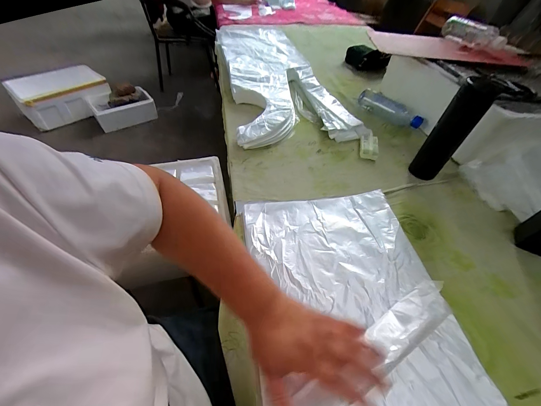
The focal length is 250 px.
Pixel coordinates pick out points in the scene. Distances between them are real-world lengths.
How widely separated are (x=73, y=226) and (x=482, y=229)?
26.56 inches

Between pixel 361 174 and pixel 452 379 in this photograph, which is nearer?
pixel 452 379

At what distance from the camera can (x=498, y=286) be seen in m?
0.423

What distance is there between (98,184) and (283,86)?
71.3 centimetres

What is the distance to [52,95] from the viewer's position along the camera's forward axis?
1.549m

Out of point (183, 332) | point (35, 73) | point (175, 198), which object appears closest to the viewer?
point (175, 198)

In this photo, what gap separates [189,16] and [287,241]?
1.933m

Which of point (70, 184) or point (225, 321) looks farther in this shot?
point (225, 321)

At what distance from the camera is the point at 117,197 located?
243 millimetres

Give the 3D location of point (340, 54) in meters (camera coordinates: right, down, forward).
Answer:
(0.294, -0.624, 1.030)

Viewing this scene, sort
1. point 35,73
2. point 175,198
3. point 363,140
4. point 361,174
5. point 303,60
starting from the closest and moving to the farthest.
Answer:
1. point 175,198
2. point 361,174
3. point 363,140
4. point 303,60
5. point 35,73

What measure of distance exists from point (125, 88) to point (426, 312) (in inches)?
76.21

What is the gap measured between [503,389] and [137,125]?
198.7cm

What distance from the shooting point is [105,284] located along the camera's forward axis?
0.219 metres

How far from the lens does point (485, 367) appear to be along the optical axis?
34.9 centimetres

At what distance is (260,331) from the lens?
0.976 ft

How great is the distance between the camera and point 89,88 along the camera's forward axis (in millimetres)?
1598

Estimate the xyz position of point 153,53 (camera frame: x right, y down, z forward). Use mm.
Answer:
(-1041, -1331, 2180)

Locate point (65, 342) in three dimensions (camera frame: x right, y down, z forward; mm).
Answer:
(-145, 99, 174)

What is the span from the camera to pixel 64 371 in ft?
0.542

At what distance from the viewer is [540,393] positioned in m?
0.331

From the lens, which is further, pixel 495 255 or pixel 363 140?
pixel 363 140

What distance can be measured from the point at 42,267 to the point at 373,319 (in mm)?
389
